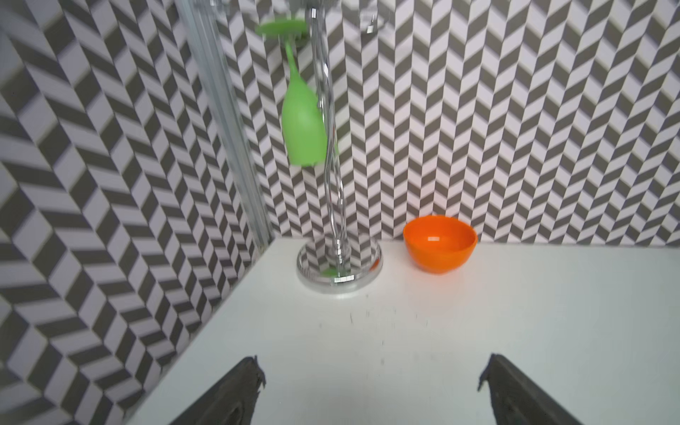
Question: How much distance separates the camera from the surface at column 389, row 148 in meters? Number only.
Answer: 0.419

Question: How far off is the surface at column 413, row 291 from whoever took this picture in meters? Number only.
Answer: 0.367

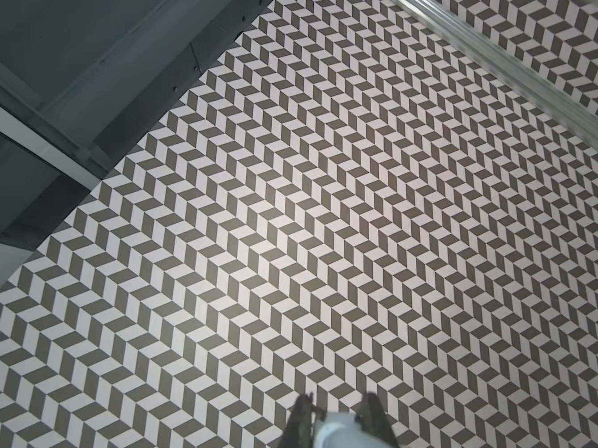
Question: How much distance separates the camera from the surface at column 570, row 243 in meters? Number only.
Answer: 0.516

Question: How far off is the surface at column 535, row 89 from whoever took this picture in meters? Number only.
Answer: 0.565

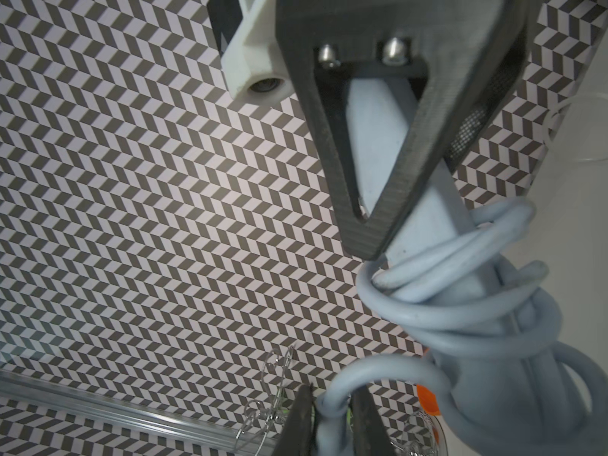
Question: How much distance separates the camera from the surface at column 127, row 65 in meters? Number only.
Answer: 0.426

Question: How far off is the surface at column 442, row 243 from whoever took this picture in meters? Number only.
Answer: 0.072

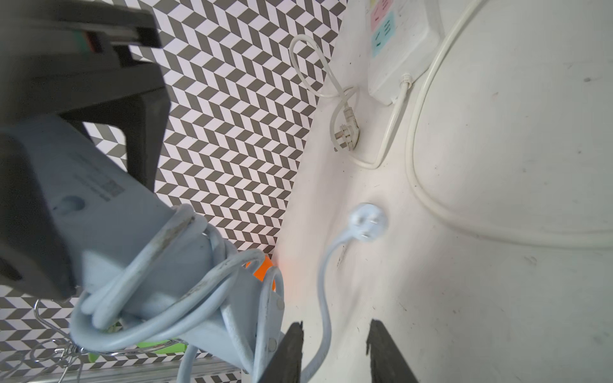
Question: How much distance separates the camera from the surface at column 298, row 337 in meters? Number only.
Answer: 0.083

Question: How far off is the surface at column 341, row 311 from whoever took this picture in meters? Number only.
Answer: 0.249

